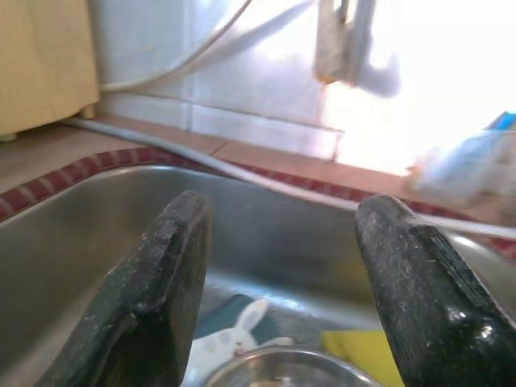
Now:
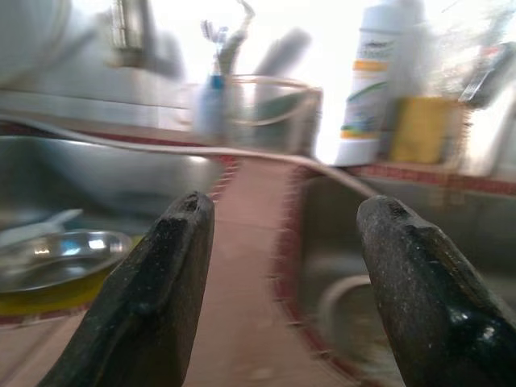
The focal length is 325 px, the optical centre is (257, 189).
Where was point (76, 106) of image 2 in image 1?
[225, 122]
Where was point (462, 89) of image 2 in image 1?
out of view
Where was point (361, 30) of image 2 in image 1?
out of view
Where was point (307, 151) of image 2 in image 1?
out of view
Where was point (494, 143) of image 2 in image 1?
out of view
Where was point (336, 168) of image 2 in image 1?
out of view
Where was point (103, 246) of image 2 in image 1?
out of view
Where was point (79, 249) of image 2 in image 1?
out of view
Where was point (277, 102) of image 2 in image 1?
out of view
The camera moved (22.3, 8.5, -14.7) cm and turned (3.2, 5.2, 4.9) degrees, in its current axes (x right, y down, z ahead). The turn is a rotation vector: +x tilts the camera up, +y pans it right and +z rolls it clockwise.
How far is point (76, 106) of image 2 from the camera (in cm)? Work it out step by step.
In image 1: (225, 122)
Lens distortion: small
Without the rotation = (225, 122) rotated by (-3.2, -5.2, -4.9) degrees = (190, 144)
Disparity in x = 190 - 76 = 114 px
Pixels from centre = 190 - 257 = -67 px
Depth = (focal length * move right - pixels from centre * move ahead) / disparity = (325 * 22.3 - (-67) * (-14.7)) / 114 = (7247.5 - 984.9) / 114 = 6262.6 / 114 = 54.9 cm
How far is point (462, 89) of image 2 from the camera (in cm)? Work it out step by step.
In image 1: out of view, so can't triangulate
Depth ~ 38.3 cm
